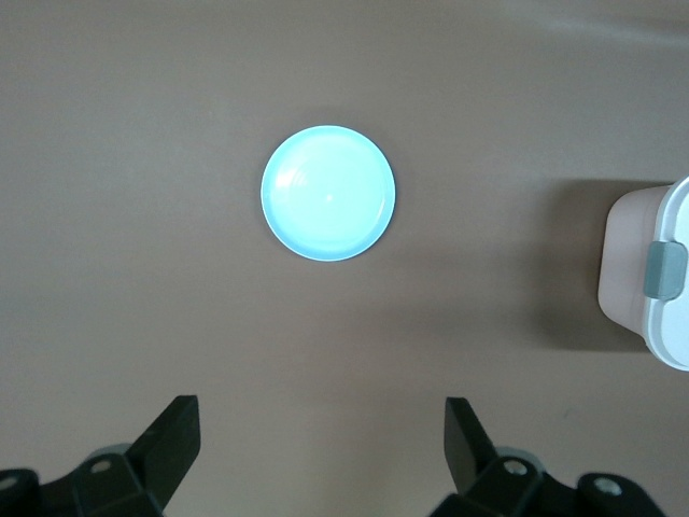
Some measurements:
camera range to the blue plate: 587 millimeters
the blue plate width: 187 millimeters
